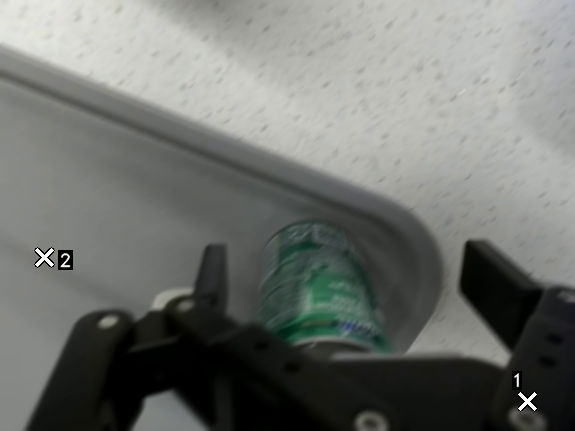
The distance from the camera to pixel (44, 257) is twenty-five centimetres.
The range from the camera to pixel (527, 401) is seven centimetres.
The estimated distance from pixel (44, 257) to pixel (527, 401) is twenty-six centimetres.
